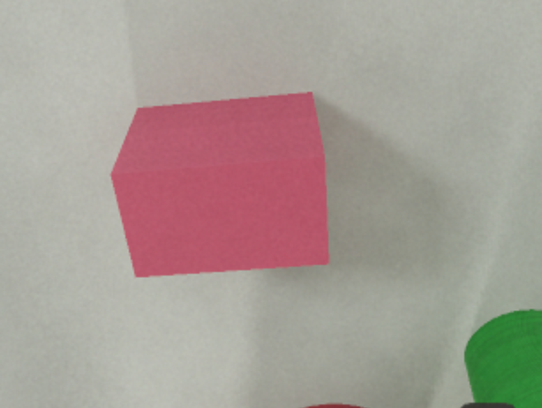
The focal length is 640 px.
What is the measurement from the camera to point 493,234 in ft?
0.820

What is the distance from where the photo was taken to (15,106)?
0.717 feet

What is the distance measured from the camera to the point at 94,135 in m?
0.225

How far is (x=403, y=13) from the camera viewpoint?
205 mm

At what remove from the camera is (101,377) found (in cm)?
28.8

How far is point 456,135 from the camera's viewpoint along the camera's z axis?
228 mm

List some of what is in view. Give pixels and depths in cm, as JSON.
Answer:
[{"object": "block", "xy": [223, 186], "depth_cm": 18.1}]

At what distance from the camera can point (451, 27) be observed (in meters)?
0.208
